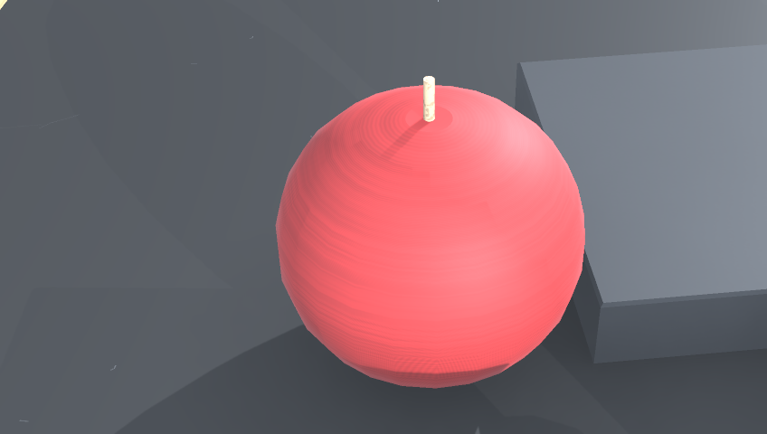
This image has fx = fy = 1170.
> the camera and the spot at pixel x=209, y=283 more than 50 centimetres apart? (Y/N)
N
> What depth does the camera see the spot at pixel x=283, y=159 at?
The camera is 36.2 centimetres from the spot at pixel x=283, y=159.
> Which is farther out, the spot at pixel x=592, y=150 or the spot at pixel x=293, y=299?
the spot at pixel x=592, y=150
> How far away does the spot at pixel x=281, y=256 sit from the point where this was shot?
The camera is 26.8 centimetres from the spot at pixel x=281, y=256.
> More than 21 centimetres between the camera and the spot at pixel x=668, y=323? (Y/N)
Y
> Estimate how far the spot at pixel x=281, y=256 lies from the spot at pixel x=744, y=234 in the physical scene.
approx 11.8 centimetres
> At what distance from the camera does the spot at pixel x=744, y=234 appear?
29.6 centimetres, roughly.
